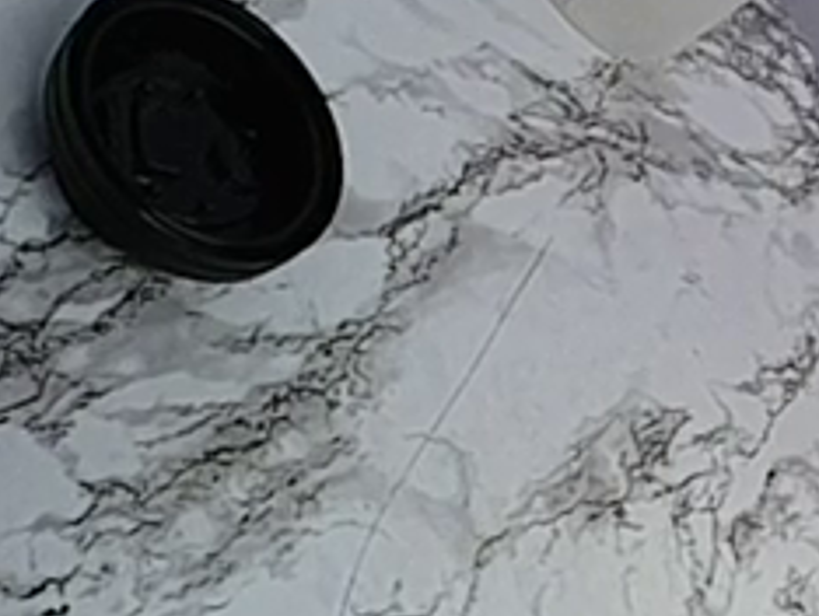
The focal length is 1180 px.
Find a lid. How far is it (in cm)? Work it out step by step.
Pixel: (190, 127)
Edge pixels: (77, 25), (302, 250)
Apparent size = √((302 − 77)² + (250 − 25)²) = 318 px
Physical size ≈ 8.7 cm
Distance = focal length × physical size ÷ apparent size = 1180 × 8.7 ÷ 318 = 32.3 cm
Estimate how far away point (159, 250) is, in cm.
29.8
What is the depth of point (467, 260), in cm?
40.2
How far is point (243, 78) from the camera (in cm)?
34.5
